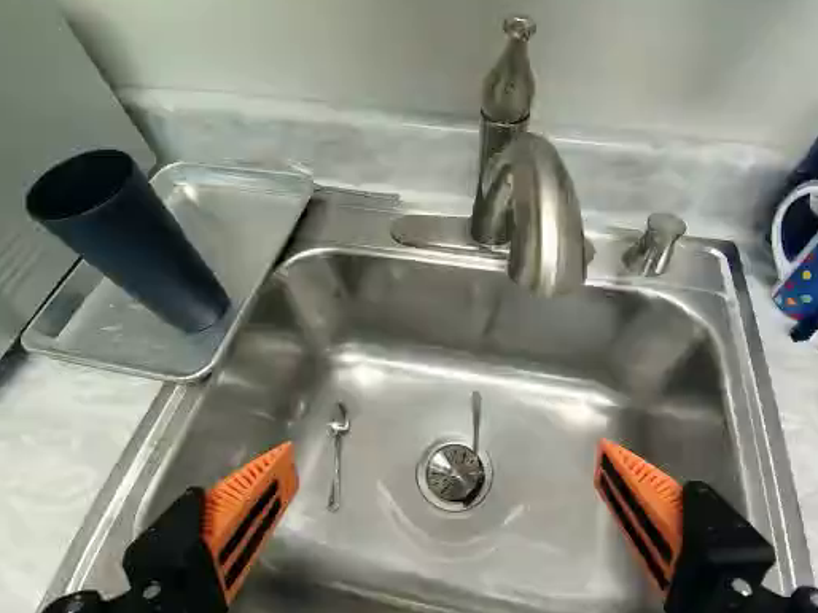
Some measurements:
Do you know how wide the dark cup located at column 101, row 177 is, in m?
0.080m.
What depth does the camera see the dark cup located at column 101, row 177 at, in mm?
332mm.
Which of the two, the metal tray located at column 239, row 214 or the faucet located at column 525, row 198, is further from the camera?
The metal tray.
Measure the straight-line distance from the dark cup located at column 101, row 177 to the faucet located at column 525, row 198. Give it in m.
0.372m.
